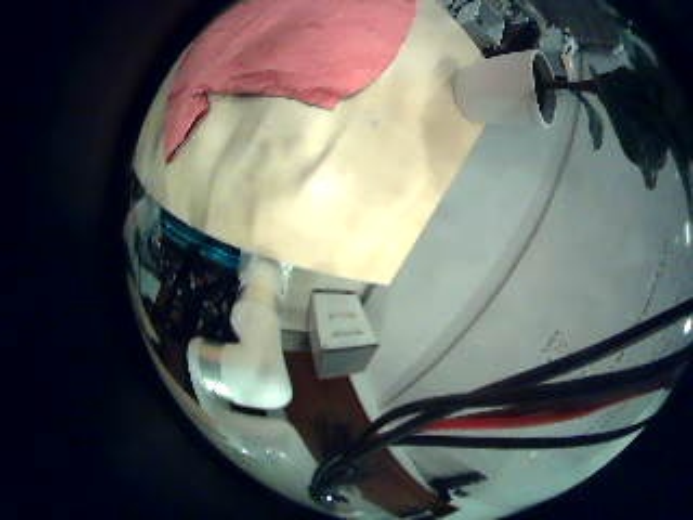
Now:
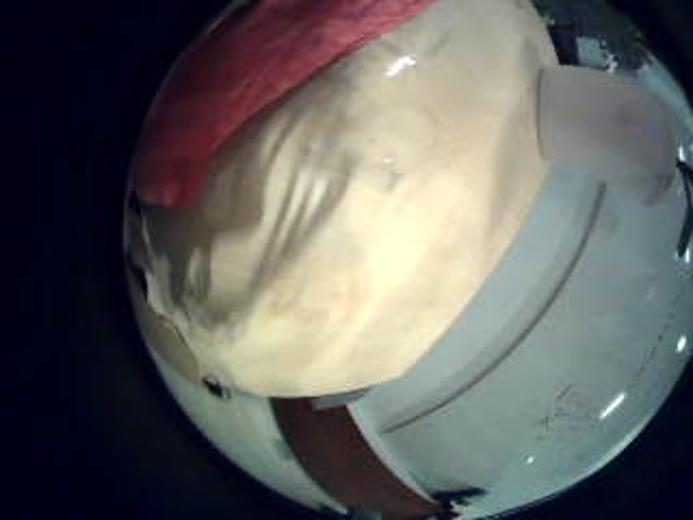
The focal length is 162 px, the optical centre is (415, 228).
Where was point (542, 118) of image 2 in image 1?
[456, 97]
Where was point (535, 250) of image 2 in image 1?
[508, 208]
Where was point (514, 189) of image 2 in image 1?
[442, 135]
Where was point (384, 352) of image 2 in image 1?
[373, 225]
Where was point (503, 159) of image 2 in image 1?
[427, 118]
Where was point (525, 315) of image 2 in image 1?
[503, 263]
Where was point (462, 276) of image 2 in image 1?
[417, 180]
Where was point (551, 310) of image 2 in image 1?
[526, 257]
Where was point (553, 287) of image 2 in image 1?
[526, 236]
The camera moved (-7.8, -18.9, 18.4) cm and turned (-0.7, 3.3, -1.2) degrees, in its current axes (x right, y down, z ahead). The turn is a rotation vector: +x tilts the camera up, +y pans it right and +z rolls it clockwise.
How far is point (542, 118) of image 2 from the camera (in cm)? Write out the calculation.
Match in image 1: (456, 97)
Lens distortion: too large to triangulate
Depth by eye ≈ 15.1 cm
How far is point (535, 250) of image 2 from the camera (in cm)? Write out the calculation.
Match in image 1: (508, 208)
Lens distortion: too large to triangulate
Depth by eye ≈ 57.3 cm
